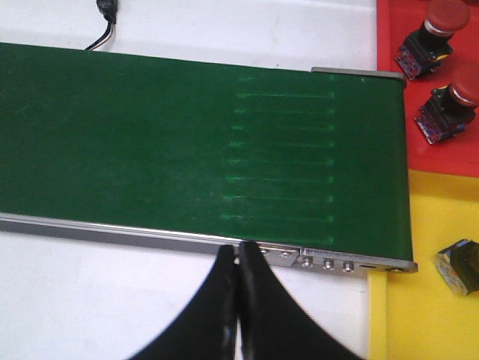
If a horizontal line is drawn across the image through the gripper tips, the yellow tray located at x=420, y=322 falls below it.
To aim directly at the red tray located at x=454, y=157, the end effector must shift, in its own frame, down.
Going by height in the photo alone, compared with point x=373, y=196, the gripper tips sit lower.
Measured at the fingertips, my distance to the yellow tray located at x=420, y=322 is 9.7 in.
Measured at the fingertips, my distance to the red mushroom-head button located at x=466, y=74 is 10.9 in.
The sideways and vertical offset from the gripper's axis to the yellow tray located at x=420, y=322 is 5.6 in right and 5.7 in down.
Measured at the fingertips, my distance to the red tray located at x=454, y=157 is 12.2 in.
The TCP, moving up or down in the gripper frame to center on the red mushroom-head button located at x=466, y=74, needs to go 1.5 in up.
